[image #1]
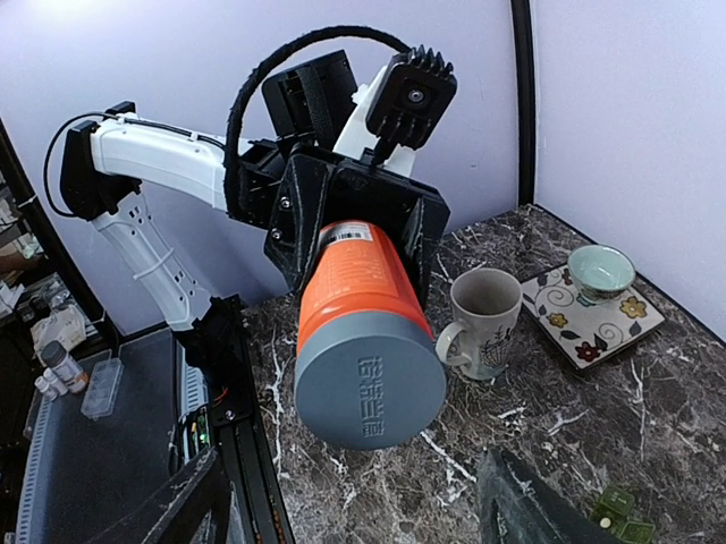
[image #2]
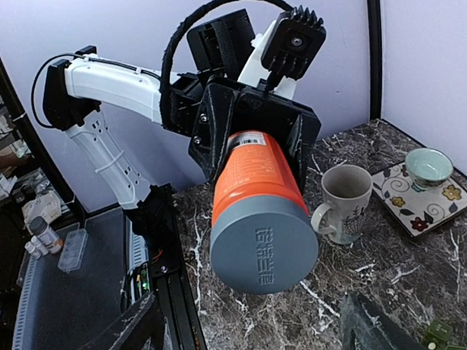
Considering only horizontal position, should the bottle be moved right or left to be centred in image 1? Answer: right
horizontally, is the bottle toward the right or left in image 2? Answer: left
